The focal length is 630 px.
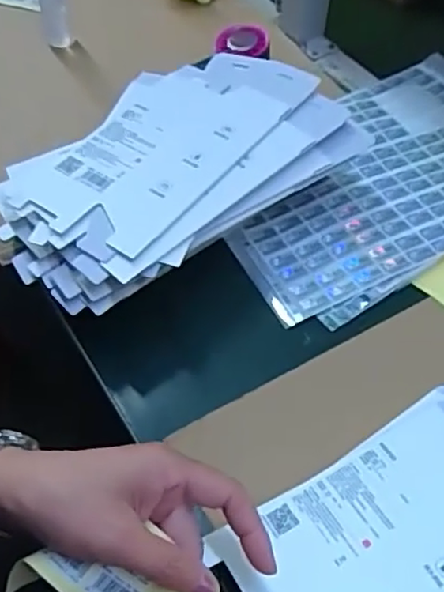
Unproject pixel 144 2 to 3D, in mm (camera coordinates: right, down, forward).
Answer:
(-102, -386, 849)

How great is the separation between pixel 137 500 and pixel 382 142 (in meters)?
0.464

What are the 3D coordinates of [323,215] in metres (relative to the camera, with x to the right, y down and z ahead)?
(0.095, -0.075, 0.597)

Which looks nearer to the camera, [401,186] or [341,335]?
[341,335]

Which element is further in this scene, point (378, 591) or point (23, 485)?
point (378, 591)

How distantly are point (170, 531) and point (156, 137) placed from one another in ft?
1.066

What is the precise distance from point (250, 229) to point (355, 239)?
0.096m

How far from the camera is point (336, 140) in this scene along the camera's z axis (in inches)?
21.94

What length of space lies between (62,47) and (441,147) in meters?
0.454

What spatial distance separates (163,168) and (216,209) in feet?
0.186

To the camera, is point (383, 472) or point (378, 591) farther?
point (383, 472)

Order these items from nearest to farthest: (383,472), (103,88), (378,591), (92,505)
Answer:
(92,505)
(378,591)
(383,472)
(103,88)

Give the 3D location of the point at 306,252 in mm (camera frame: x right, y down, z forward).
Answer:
(76, -38, 572)

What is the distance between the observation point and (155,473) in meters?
0.342

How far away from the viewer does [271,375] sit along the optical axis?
0.499m

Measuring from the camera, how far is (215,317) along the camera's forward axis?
542 millimetres

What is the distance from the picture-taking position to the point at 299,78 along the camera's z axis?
0.587 meters

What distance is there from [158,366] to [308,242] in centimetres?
18.1

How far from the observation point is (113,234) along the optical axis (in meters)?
0.465

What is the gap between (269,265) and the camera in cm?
56.8

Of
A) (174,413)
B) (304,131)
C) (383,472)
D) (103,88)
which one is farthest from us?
(103,88)

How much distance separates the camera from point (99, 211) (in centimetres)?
48.6

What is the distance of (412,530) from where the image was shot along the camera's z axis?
1.315ft
